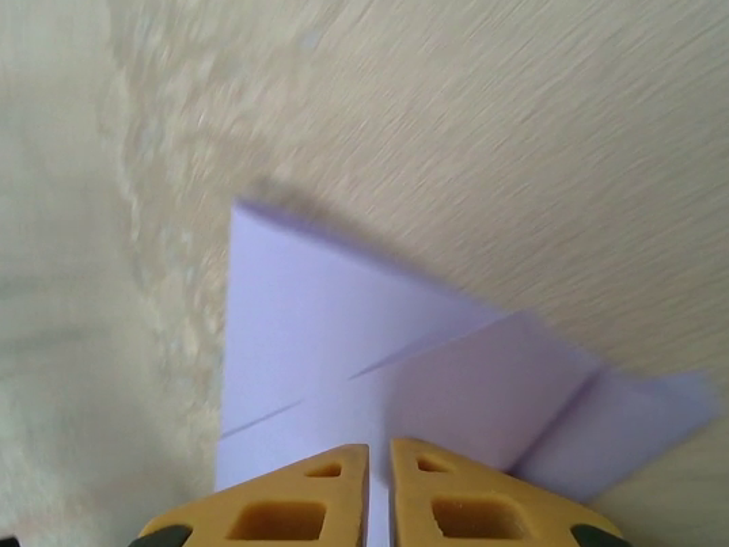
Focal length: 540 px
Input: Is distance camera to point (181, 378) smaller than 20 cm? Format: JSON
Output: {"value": true}
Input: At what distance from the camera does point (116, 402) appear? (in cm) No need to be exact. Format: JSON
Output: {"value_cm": 20}
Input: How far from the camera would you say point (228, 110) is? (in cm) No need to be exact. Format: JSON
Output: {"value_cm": 12}
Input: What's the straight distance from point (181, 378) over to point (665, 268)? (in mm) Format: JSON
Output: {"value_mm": 133}
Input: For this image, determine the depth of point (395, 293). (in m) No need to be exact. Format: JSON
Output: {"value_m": 0.09}
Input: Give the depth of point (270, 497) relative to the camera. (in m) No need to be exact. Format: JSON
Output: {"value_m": 0.07}
